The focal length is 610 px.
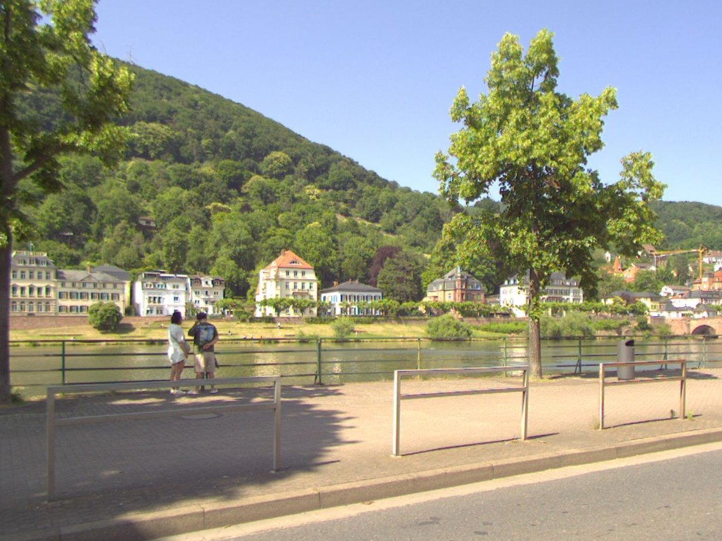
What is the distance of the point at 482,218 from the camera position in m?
16.2

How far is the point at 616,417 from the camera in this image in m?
9.07

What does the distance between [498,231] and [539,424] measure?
7565 millimetres

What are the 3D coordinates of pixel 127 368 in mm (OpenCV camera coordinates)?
(-4637, 1868, 12001)

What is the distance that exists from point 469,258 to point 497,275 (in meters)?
1.22

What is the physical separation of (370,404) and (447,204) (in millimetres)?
8460

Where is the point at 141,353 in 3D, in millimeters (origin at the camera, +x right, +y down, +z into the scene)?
(-4412, 1612, 12172)

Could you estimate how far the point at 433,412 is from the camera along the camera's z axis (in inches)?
378

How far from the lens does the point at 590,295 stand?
15977mm

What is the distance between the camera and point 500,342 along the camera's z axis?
1629 centimetres

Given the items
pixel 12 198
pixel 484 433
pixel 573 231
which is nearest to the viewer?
pixel 484 433

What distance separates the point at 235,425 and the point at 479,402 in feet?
15.0

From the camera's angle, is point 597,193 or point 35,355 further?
point 597,193

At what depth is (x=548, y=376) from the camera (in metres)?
15.8

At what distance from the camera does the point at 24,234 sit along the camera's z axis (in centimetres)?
963

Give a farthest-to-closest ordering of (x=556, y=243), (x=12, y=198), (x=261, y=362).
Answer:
(x=556, y=243) → (x=261, y=362) → (x=12, y=198)

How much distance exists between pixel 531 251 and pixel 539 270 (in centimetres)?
48

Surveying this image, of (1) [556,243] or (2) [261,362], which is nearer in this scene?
(2) [261,362]

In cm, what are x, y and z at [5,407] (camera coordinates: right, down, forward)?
(-577, 215, 976)

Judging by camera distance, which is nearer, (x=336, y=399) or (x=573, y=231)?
(x=336, y=399)

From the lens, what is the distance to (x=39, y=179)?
446 inches

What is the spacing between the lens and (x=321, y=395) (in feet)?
37.7

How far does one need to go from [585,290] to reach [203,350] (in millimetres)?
9848
